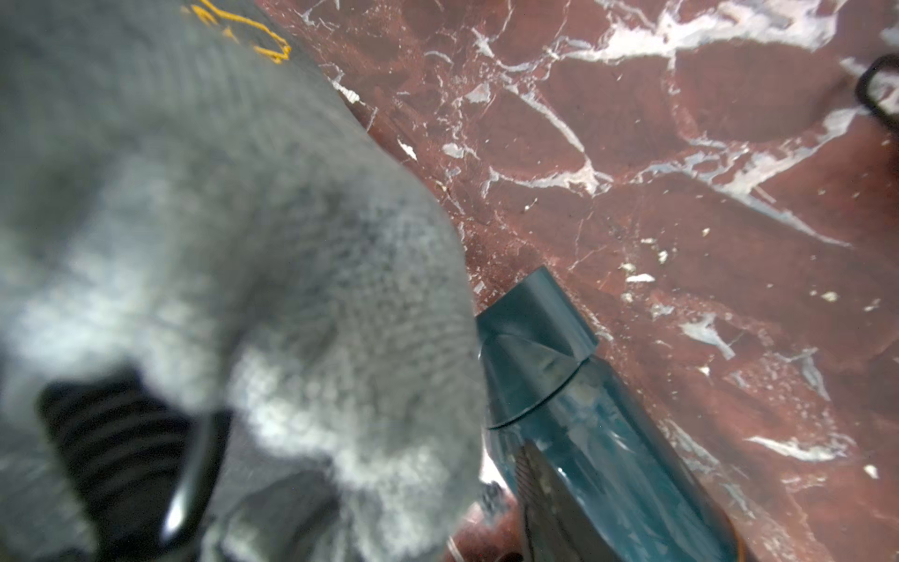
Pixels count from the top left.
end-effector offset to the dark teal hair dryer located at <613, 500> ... 0.06 metres right, 0.03 metres down, 0.00 metres forward
